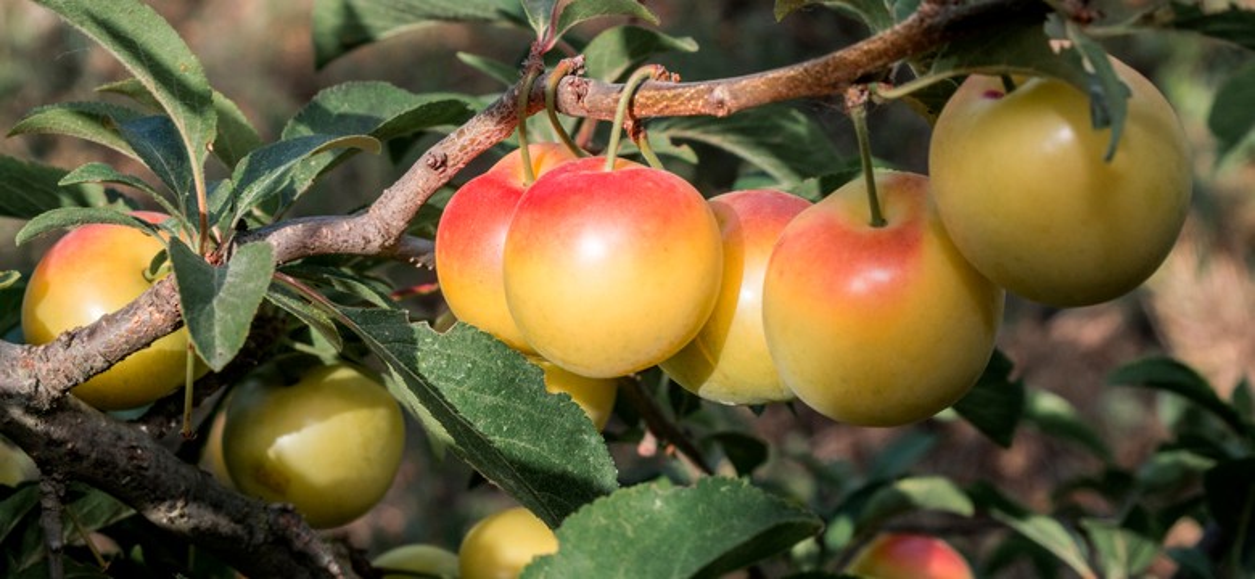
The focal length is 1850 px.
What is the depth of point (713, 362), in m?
0.32
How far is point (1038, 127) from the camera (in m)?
0.26
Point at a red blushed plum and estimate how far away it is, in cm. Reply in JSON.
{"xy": [876, 307], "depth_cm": 28.4}
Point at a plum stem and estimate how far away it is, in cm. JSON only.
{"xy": [864, 150], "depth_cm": 28.7}
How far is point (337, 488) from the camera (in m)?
0.38
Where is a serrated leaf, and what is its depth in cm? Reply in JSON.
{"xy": [493, 410], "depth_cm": 30.6}
